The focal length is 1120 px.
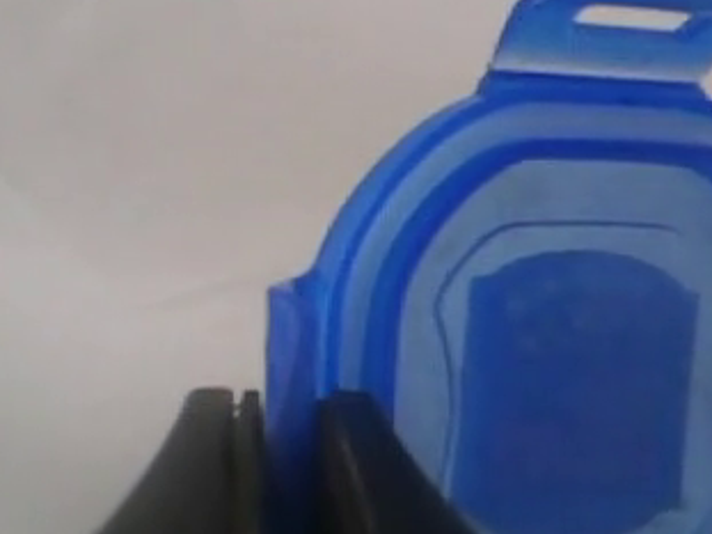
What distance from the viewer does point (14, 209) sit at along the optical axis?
0.251m

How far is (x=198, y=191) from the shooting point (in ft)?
0.844

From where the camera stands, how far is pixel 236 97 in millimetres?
261

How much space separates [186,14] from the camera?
0.851 ft

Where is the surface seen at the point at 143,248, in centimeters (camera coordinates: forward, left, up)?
(25.5, 4.9, 0.4)

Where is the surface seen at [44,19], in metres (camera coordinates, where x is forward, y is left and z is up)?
(0.254, 0.071, 0.057)

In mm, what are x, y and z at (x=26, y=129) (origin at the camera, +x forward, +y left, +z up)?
(255, 76, 32)

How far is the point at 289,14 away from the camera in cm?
26.4

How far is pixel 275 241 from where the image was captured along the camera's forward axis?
258 mm

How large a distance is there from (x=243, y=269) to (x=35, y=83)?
0.211ft

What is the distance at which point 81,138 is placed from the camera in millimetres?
256

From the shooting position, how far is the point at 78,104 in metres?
0.256

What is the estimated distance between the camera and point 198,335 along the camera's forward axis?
25.6cm
